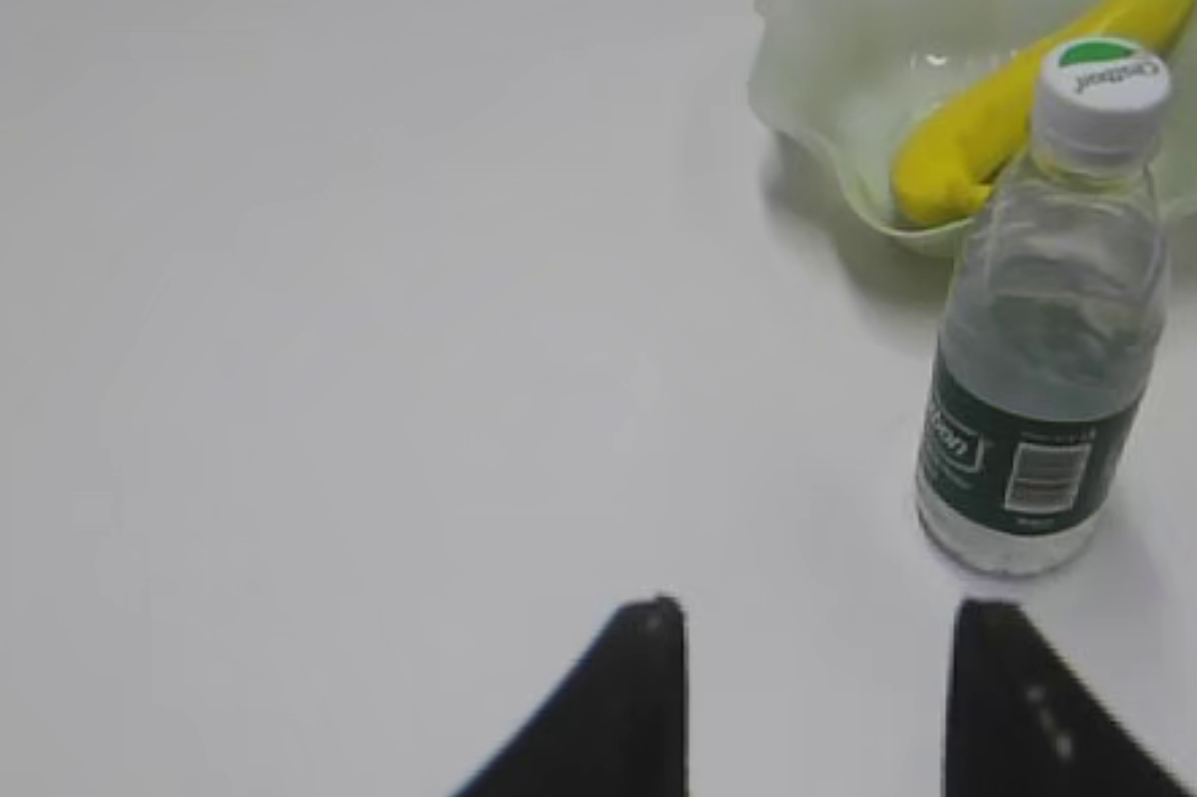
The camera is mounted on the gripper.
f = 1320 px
If the centre marker had to be moved to sit on the bottle at (1052, 320), should the marker go left or right?
=> right
If the items were listed from top to bottom as they appear in the image, would the banana come before the bottle at (1052, 320)?
=> yes
If the image were mirrored left to right before planning, on which side, right or left, would the banana appear?
=> left
